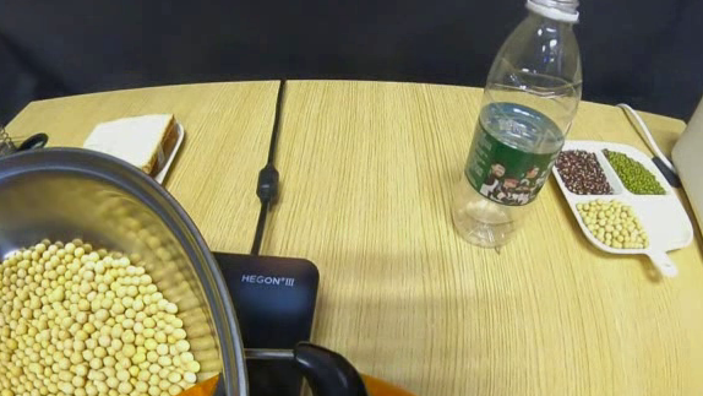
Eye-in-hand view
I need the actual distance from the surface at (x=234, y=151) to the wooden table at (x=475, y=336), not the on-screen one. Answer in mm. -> 263
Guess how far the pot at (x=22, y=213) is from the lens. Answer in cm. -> 16.9
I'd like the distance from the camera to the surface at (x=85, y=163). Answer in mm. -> 150
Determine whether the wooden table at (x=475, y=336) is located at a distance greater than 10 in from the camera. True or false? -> false
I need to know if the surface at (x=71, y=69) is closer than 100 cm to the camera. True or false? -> true
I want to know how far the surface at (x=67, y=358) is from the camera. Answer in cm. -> 14.2
